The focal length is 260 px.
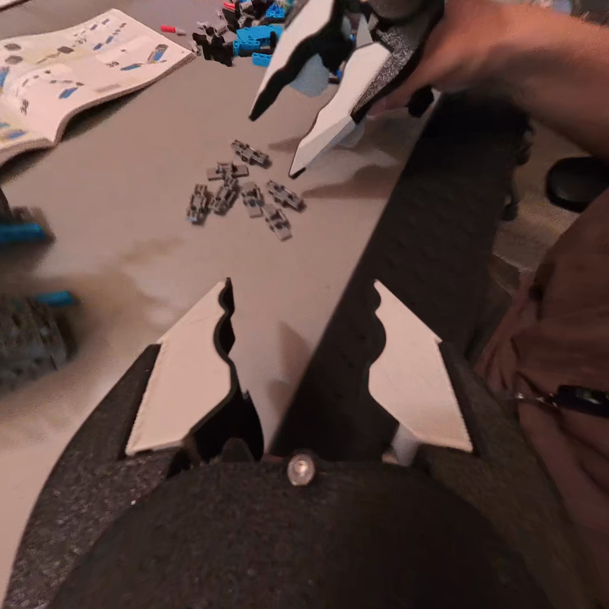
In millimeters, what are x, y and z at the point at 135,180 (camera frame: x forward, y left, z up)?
(233, 154, 113)

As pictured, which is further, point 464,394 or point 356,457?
point 356,457

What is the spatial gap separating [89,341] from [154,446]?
0.567ft

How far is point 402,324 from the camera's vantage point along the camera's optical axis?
0.098 metres

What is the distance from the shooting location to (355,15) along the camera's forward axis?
18.9cm

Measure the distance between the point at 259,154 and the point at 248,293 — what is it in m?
0.144

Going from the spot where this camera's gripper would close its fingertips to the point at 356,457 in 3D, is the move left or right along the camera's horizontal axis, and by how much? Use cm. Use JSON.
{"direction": "right", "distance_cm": 3.2}

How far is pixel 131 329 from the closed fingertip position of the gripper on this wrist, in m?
0.138

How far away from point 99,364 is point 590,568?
321mm

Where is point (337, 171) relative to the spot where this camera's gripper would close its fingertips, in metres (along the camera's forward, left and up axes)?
(0.105, -0.033, 0.119)

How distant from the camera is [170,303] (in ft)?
0.651

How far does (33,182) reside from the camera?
0.223m

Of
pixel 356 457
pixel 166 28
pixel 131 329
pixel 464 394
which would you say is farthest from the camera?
pixel 166 28

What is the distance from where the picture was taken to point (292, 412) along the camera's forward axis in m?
0.169

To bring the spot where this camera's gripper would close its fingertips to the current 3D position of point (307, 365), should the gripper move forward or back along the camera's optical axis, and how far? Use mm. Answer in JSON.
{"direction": "forward", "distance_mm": 38}

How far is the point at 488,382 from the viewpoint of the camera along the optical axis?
0.651 feet

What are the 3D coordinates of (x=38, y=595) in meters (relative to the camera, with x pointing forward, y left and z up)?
(0.040, 0.041, -0.045)

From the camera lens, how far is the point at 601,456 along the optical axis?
5.87 inches

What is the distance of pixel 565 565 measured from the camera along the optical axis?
4.3cm

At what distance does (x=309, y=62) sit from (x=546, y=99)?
21.8 centimetres

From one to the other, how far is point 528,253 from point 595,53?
3.468 feet

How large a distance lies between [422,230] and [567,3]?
3.464 ft

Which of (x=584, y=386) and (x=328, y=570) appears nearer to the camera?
(x=328, y=570)

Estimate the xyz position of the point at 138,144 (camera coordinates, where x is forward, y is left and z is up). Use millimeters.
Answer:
(247, 161, 154)

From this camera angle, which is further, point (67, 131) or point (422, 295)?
point (67, 131)

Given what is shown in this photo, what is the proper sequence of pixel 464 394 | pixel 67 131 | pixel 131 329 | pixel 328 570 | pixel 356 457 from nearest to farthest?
pixel 328 570, pixel 464 394, pixel 356 457, pixel 131 329, pixel 67 131

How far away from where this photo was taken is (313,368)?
0.179m
